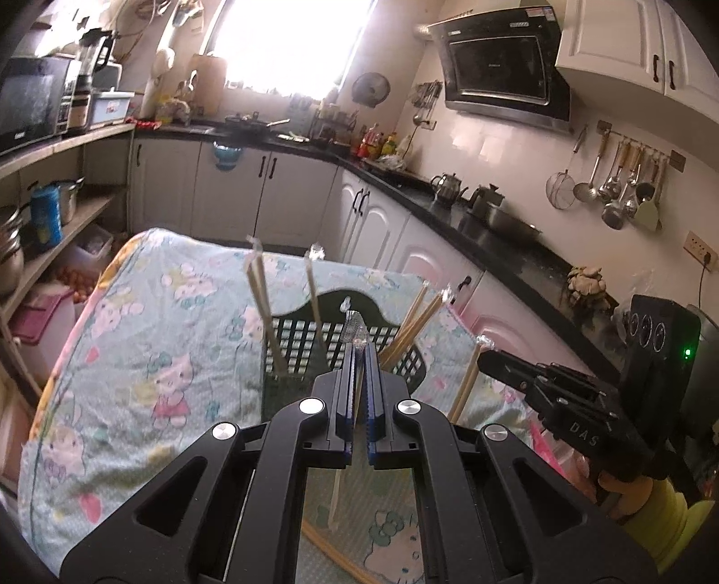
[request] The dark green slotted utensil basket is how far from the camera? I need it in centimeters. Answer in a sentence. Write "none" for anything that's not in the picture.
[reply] Looking through the camera, the dark green slotted utensil basket is about 31.7 cm away.
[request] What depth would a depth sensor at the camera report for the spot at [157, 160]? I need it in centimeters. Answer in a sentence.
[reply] The picture puts the spot at [157, 160] at a depth of 110.4 cm.
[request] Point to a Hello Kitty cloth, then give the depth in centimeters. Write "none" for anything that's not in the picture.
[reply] [147, 360], 28.9 cm
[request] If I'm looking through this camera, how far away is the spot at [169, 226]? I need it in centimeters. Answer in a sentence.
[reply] Looking through the camera, the spot at [169, 226] is about 136.0 cm away.
